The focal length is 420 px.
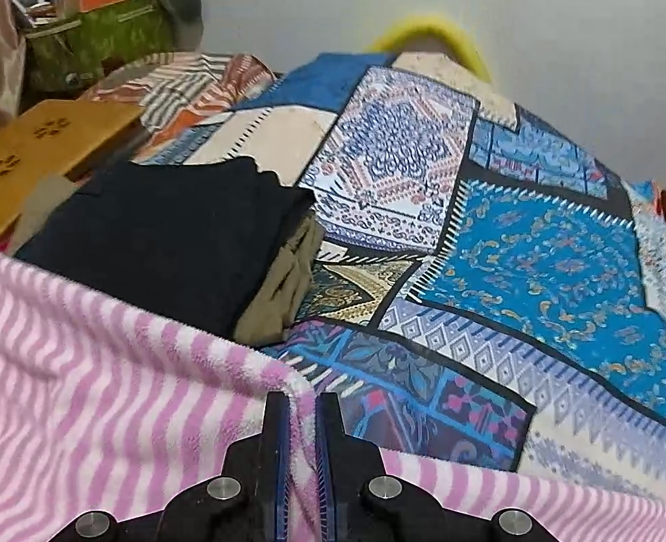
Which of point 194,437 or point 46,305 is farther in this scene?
point 46,305

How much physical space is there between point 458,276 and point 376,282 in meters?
0.079

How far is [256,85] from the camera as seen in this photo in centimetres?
85.1

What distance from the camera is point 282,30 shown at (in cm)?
135.9

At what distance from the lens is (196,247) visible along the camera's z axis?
12.33 inches

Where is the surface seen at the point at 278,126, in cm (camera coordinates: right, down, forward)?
(-6.9, -19.2, 53.0)

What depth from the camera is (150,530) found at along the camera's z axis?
62 mm

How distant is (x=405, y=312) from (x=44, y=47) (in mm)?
1658

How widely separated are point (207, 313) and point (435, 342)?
153 mm

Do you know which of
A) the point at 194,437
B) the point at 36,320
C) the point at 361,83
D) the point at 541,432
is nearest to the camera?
the point at 194,437

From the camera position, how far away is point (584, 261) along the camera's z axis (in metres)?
0.363

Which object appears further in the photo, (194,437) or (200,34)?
(200,34)

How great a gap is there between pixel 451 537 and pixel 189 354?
10.4 cm

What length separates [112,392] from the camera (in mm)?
135

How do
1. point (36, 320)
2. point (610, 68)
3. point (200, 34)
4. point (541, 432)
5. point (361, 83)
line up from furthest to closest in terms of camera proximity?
1. point (200, 34)
2. point (610, 68)
3. point (361, 83)
4. point (541, 432)
5. point (36, 320)

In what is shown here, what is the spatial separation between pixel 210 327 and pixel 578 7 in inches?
53.88

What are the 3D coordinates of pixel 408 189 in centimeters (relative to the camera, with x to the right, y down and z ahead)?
(8.8, -9.5, 47.5)

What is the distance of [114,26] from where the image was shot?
114.2cm

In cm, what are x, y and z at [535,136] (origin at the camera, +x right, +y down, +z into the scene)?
(29.9, -19.9, 54.4)

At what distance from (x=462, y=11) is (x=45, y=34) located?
1447 mm

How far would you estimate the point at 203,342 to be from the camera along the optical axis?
13.6 centimetres

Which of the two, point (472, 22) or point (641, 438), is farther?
point (472, 22)

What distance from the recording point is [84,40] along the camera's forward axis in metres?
1.098
